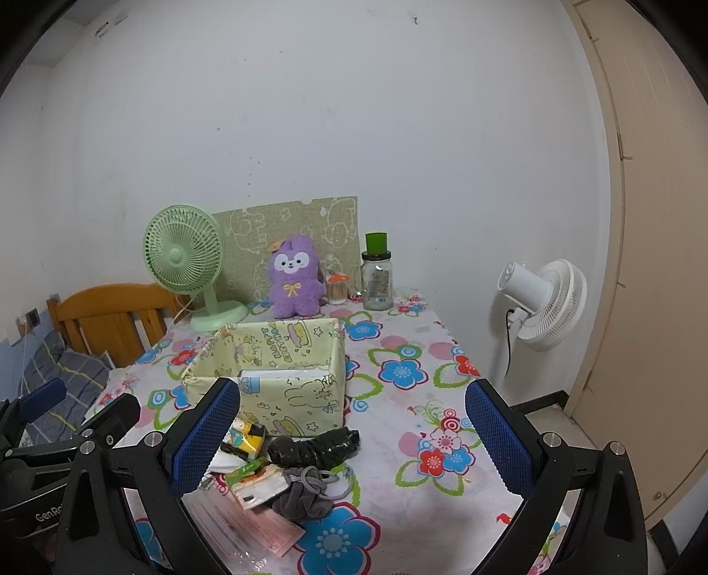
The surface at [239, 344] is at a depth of 42 centimeters.
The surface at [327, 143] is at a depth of 65 centimeters.
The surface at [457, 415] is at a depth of 32 centimeters.
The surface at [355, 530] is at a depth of 19 centimeters.
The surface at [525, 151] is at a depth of 66 centimeters.
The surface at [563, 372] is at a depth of 101 centimeters.
